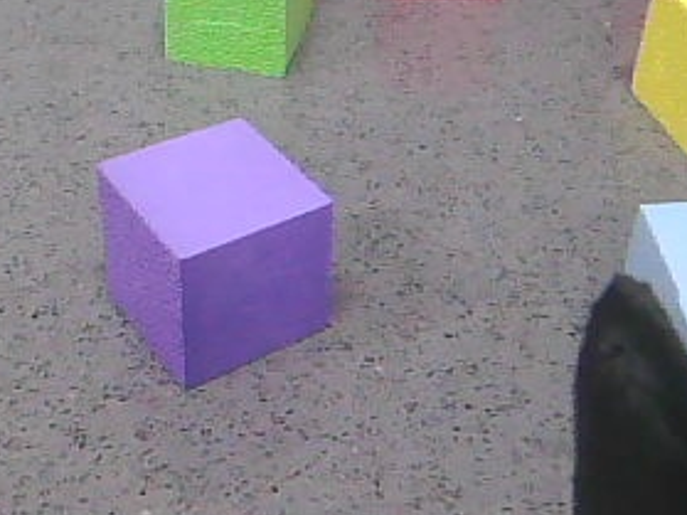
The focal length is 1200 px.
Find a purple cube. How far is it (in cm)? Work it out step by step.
Pixel: (215, 220)
Opposite edges: (185, 137), (258, 356)
Span in pixels = sqrt((258 - 185)^2 + (356 - 137)^2) = 231 px
True span ≈ 8.1 cm
Distance from the camera = focal length * true span / span in pixels = 1200 * 8.1 / 231 = 42.1 cm
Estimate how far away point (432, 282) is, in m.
0.46
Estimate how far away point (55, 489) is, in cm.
37.8
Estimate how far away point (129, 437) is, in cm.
39.5
